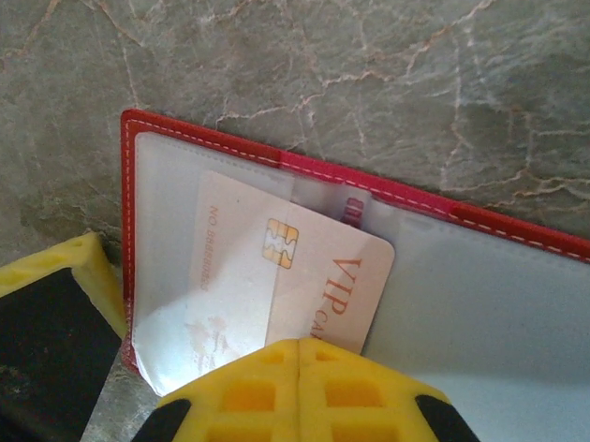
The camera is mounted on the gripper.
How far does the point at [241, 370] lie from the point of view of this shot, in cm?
7.4cm.
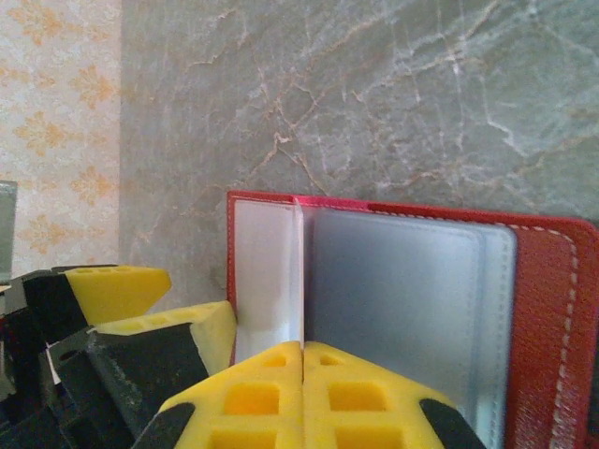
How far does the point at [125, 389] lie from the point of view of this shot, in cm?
13.2cm.
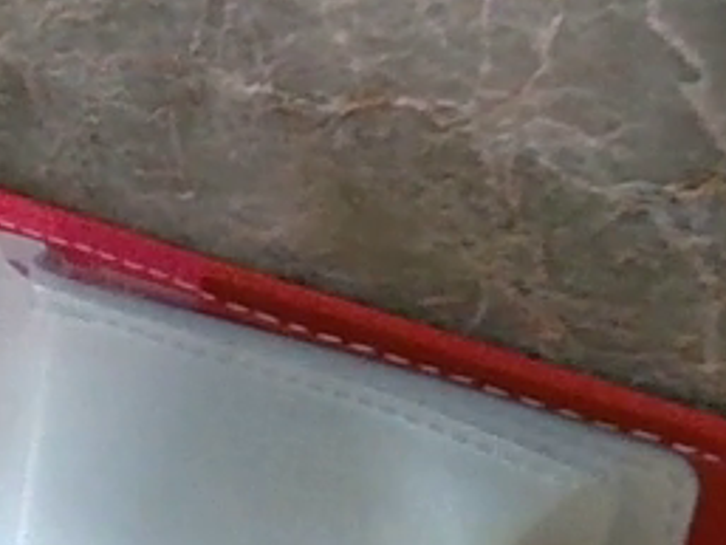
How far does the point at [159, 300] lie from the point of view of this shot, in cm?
10.7cm.
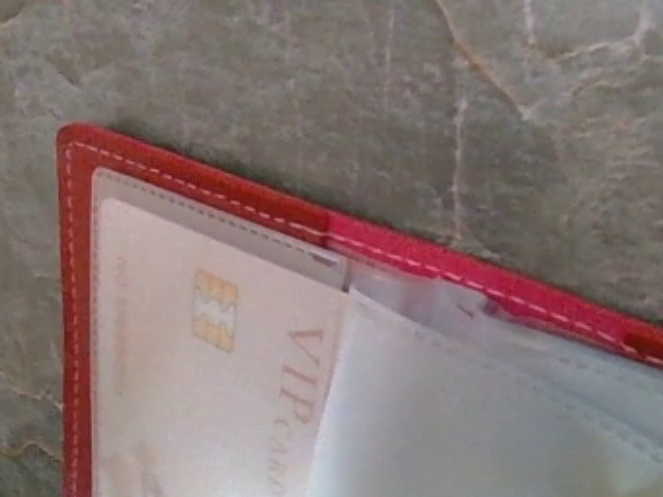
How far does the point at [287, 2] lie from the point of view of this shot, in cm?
10.7cm.
